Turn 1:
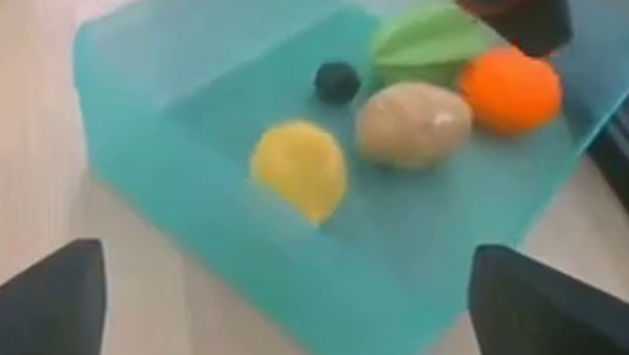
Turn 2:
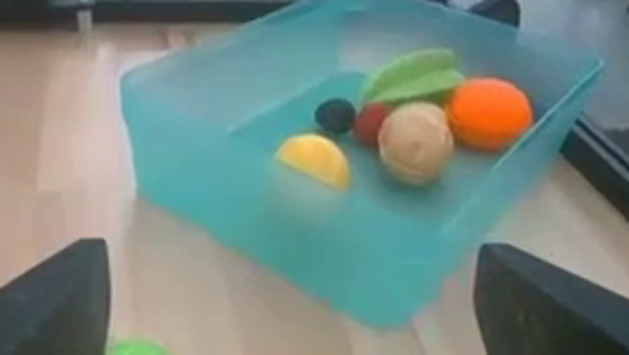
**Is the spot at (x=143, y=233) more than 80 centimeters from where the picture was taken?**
no

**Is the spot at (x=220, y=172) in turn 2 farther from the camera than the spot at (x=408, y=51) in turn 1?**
no

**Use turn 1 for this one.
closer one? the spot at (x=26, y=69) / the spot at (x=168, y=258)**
the spot at (x=168, y=258)

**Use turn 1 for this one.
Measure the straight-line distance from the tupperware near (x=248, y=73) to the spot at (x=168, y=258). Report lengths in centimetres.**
13.6 centimeters

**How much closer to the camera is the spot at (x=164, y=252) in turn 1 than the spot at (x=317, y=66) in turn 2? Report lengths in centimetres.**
22.6 centimeters

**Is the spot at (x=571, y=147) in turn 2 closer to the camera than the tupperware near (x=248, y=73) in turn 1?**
no

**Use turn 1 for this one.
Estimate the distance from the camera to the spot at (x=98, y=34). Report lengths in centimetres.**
29.7 centimeters

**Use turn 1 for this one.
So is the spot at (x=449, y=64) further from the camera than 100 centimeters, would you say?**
no

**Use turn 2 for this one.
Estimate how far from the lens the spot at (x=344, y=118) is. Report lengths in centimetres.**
47.4 centimeters

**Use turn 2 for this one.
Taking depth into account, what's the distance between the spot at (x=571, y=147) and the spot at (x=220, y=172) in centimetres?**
25.0 centimeters

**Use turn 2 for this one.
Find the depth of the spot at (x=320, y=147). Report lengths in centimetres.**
38.9 centimeters

